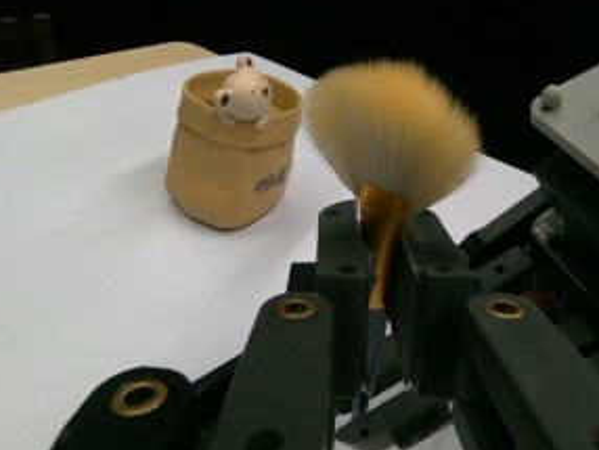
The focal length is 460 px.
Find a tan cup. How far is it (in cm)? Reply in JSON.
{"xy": [231, 162], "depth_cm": 26.3}
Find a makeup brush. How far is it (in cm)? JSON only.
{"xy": [390, 130], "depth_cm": 8.9}
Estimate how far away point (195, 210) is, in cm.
28.3
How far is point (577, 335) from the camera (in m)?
0.14
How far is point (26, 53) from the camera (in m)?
0.97
